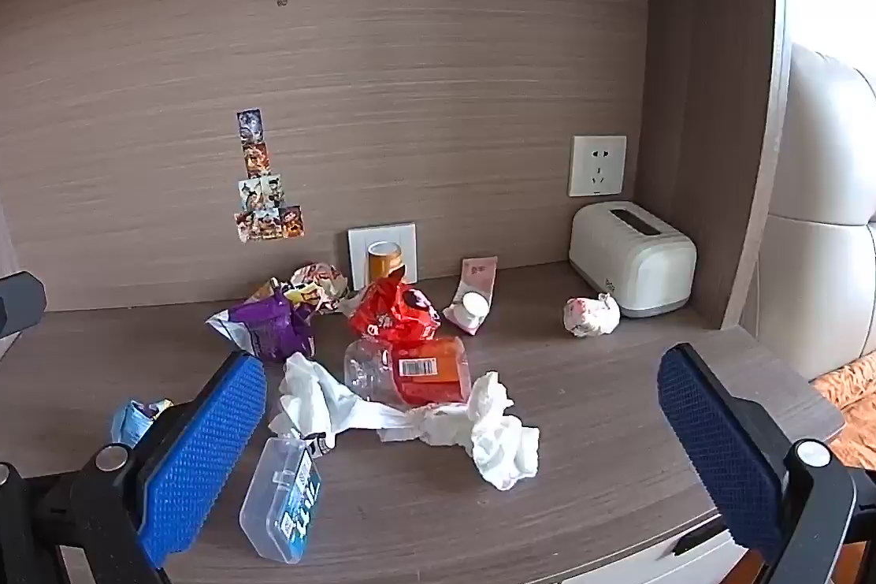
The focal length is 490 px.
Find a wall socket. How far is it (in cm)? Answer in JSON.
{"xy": [595, 157], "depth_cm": 63.6}
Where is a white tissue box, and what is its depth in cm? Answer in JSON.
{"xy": [634, 256], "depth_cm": 52.3}
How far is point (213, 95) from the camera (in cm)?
48.6
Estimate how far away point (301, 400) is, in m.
0.352
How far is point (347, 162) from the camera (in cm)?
55.8
